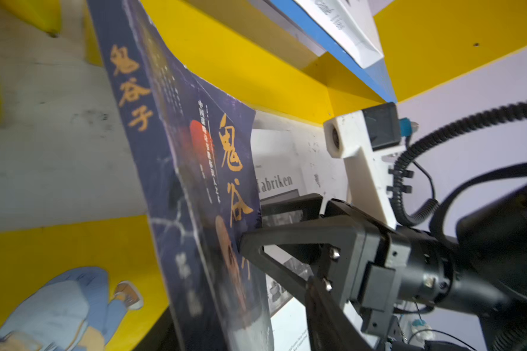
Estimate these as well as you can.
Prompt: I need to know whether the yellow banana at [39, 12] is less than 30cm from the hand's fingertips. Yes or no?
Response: yes

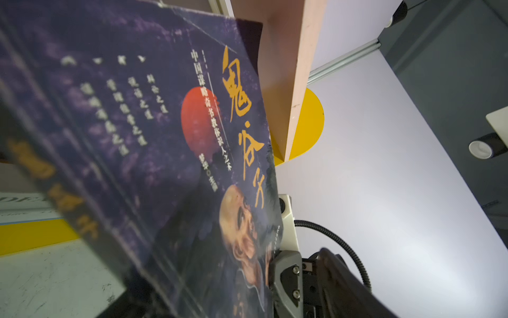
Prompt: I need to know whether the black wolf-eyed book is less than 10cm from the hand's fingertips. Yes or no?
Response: yes

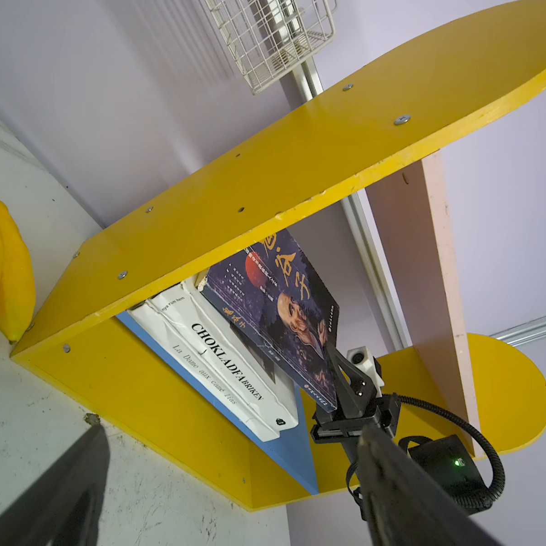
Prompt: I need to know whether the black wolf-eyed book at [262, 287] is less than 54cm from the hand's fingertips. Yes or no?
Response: yes

